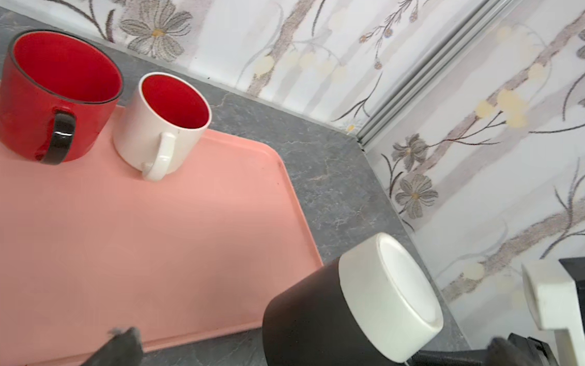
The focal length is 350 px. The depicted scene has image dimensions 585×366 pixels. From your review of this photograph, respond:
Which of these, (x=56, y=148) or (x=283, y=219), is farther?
(x=283, y=219)

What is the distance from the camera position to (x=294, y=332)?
9.51 inches

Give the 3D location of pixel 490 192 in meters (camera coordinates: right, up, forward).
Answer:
(0.430, -0.018, 0.733)

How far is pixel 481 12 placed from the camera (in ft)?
2.471

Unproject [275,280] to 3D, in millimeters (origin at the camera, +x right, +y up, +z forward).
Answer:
(-19, -112, 442)

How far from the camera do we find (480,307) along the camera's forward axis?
73.1cm

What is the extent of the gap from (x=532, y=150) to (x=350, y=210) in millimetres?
392

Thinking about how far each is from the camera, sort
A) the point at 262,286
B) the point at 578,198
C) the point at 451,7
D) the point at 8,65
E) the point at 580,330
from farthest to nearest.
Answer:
1. the point at 451,7
2. the point at 578,198
3. the point at 262,286
4. the point at 8,65
5. the point at 580,330

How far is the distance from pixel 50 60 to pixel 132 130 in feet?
0.305

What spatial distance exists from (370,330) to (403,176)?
2.357 ft

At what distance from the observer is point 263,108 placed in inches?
26.94

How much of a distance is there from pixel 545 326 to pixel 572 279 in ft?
0.093

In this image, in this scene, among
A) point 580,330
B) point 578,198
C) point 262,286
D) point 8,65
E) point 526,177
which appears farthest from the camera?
point 526,177

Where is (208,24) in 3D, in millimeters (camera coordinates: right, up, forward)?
(-142, 255, 580)

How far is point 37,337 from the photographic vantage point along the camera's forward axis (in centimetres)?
27.0

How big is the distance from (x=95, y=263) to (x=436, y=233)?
2.339 ft

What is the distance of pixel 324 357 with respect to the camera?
9.03 inches

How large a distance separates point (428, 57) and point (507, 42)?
0.566 feet

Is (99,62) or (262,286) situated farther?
(262,286)

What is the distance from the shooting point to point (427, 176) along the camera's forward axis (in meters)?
0.839

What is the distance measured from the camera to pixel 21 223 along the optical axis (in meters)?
0.303

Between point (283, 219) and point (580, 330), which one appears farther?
point (283, 219)

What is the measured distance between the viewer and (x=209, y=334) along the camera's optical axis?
34.8 cm
